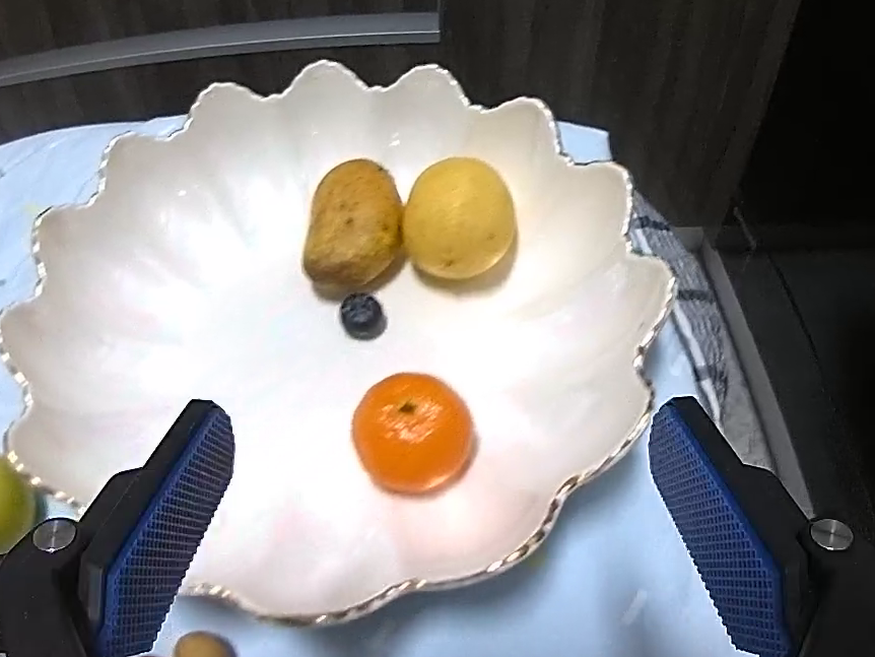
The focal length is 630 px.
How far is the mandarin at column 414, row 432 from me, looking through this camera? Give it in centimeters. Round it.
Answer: Approximately 22 centimeters
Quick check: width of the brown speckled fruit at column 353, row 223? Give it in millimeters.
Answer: Approximately 45 millimeters
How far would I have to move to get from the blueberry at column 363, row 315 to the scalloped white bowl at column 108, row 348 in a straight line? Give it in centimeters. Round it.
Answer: Approximately 12 centimeters
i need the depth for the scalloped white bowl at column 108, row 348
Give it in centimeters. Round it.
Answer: Approximately 26 centimeters
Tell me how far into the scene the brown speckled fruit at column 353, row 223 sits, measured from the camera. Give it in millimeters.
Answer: Approximately 295 millimeters
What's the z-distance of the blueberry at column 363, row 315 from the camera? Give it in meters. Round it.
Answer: Approximately 0.28 meters
